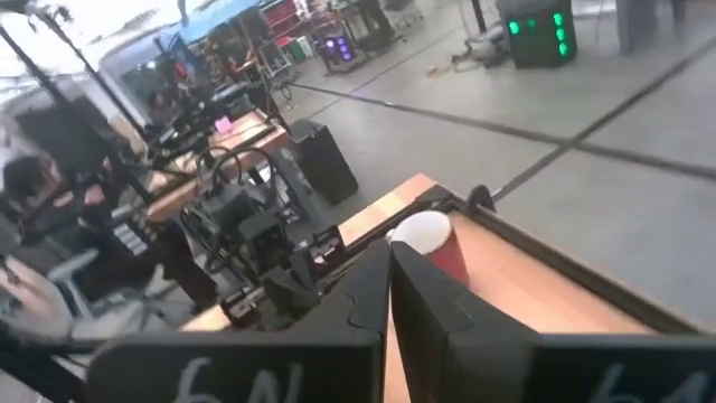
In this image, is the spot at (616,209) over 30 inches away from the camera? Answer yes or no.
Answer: Yes.
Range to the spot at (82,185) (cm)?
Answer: 180
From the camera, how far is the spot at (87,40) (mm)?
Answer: 3773
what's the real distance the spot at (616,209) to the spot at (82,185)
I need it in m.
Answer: 2.54
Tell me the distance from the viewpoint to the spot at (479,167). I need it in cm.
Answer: 237
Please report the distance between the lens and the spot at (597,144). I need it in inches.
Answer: 80
